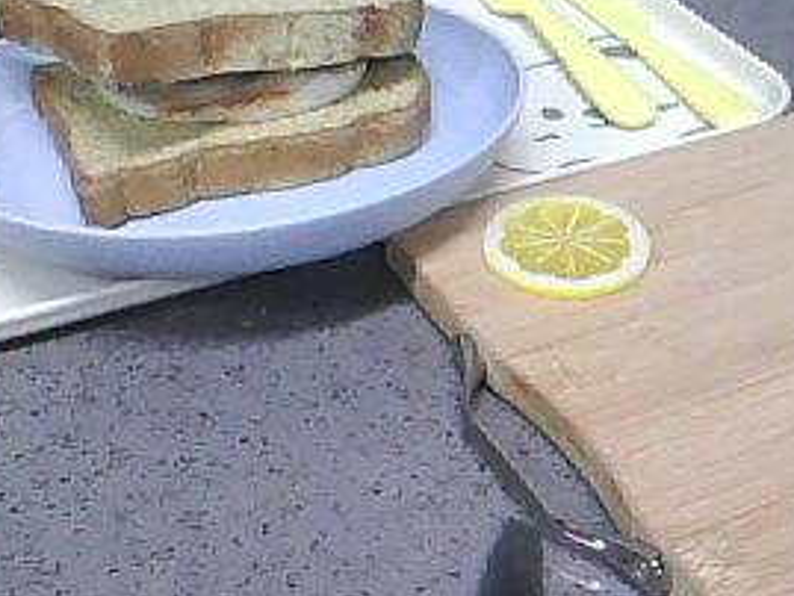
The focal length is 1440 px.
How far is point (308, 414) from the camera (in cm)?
45.5
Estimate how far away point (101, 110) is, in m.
0.54
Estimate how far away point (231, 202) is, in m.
0.51
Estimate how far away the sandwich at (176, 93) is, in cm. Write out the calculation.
True size ≈ 14.7 cm
Endpoints: (38, 109), (423, 67)
Size in the image = √((423 − 38)² + (109 − 67)²) = 387 px
Distance from the camera = focal length × true size ÷ size in the image = 1440 × 14.7 ÷ 387 = 54.7 cm
